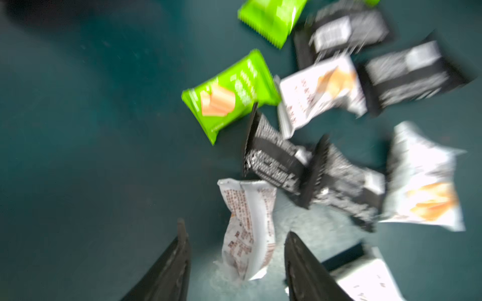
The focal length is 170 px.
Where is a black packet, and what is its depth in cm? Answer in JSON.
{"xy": [414, 73], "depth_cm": 14.6}
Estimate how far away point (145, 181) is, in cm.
16.4
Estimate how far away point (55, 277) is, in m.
0.160
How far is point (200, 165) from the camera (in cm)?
16.3
